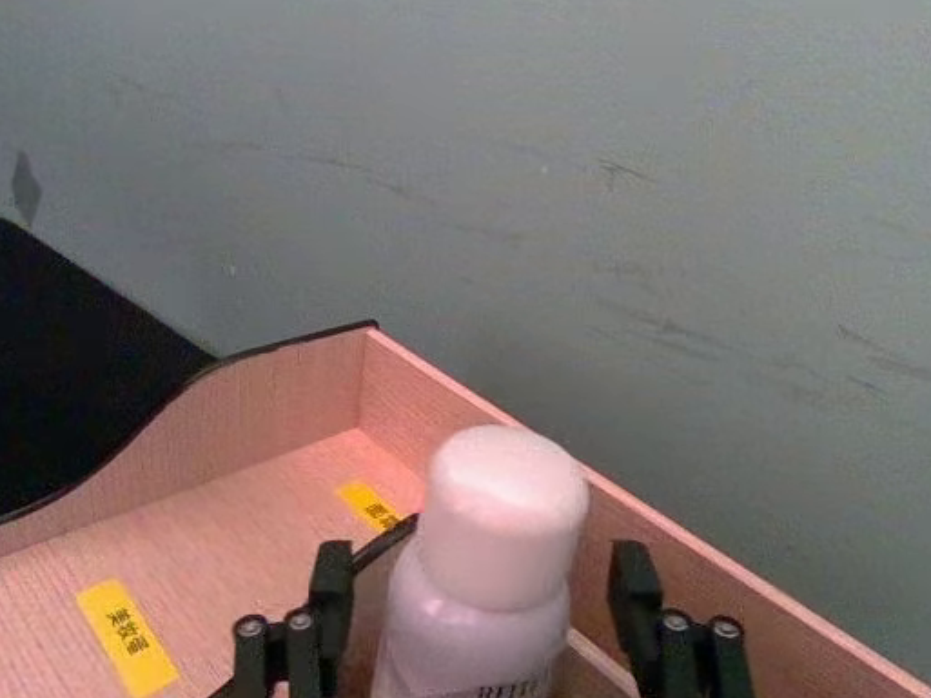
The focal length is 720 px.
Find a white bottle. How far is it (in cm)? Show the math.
Position in the image: (476, 628)
Opposite edges: (394, 568), (569, 598)
Span in pixels = √((569 − 394)² + (598 − 568)²) = 178 px
True span ≈ 4.1 cm
Depth = focal length × true span ÷ span in pixels = 720 × 4.1 ÷ 178 = 16.6 cm
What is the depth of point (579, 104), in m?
0.31
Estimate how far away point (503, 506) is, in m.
0.15
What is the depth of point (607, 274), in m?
0.33
